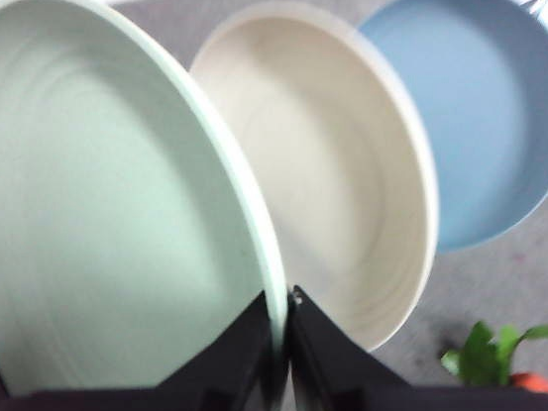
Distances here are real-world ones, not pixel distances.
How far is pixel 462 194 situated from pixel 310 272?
15.2cm

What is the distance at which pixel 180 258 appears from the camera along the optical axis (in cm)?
16.2

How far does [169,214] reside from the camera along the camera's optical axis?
0.522 ft

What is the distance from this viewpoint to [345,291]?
10.81 inches

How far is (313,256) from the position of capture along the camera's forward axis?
0.298 m

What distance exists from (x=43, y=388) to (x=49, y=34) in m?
0.165

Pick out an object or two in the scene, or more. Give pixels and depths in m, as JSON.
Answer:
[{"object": "light blue plate", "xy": [483, 111], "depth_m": 0.353}, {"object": "cream-white plate", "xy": [344, 170], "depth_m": 0.259}]

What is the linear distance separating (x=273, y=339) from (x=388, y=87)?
13.6 centimetres

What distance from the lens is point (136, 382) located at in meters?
0.192

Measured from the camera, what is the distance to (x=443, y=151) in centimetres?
37.1

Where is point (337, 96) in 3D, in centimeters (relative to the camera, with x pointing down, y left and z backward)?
(-5.7, -3.3, -23.7)

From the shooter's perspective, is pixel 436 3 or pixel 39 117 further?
pixel 436 3

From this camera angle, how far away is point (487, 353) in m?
0.320

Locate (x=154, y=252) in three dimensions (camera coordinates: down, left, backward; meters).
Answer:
(0.017, 0.045, -0.168)

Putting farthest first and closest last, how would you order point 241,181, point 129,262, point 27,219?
1. point 27,219
2. point 129,262
3. point 241,181

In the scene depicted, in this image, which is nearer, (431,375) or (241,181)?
(241,181)

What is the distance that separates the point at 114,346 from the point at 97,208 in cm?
6.2

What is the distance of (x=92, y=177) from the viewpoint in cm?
17.6
